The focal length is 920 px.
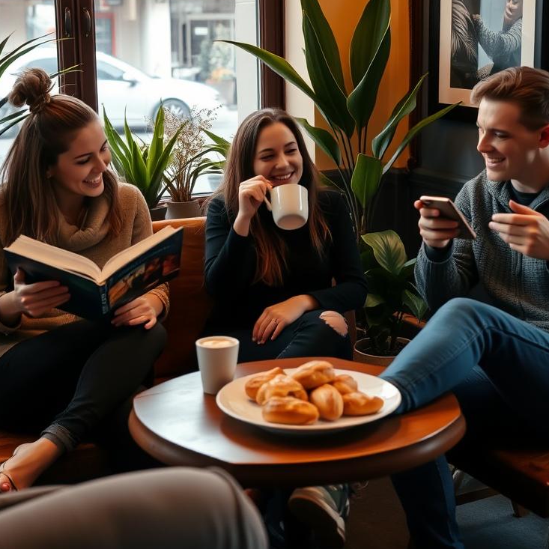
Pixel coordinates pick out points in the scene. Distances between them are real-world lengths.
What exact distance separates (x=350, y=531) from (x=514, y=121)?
121 centimetres

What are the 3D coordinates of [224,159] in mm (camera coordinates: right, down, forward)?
(-180, -411, 3276)

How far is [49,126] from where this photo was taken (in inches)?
93.6

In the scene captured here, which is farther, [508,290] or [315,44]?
[315,44]

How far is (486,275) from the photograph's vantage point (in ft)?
7.50

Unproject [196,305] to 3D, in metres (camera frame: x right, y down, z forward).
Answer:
(-0.23, 0.09, 2.71)

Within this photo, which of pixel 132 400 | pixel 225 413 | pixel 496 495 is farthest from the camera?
pixel 496 495

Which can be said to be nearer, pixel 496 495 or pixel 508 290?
pixel 508 290

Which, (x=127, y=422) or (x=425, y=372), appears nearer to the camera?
(x=425, y=372)

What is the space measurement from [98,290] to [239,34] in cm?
182

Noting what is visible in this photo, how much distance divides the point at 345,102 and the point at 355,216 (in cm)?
40

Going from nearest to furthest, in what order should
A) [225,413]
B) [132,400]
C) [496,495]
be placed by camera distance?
[225,413] < [132,400] < [496,495]

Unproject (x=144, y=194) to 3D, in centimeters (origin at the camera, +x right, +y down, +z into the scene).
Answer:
(-43, -26, 303)

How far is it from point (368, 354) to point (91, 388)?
3.82ft

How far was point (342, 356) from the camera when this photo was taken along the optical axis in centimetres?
244

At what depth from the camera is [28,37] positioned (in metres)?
3.17

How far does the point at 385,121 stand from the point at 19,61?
4.51 feet

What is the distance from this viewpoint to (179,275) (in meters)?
2.70

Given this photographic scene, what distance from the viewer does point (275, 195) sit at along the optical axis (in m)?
2.24

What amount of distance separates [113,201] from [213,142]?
3.35 ft

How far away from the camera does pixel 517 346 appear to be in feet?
6.25

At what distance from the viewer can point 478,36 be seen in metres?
3.11

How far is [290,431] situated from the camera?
62.5 inches
